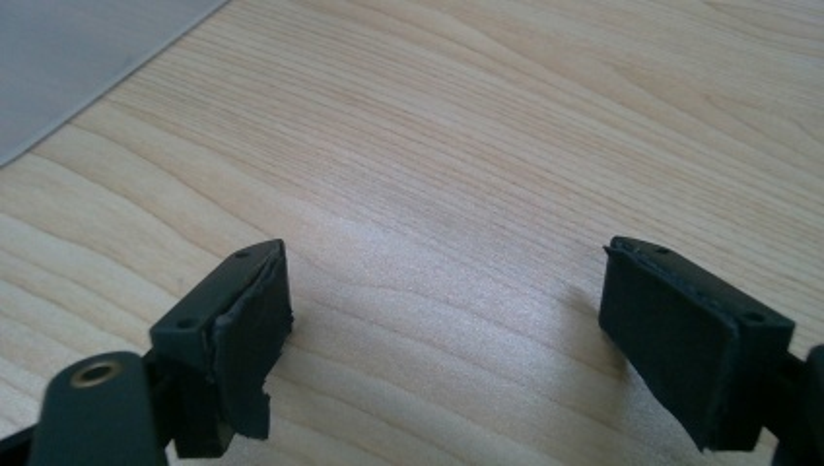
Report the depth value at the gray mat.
about 15.1 centimeters
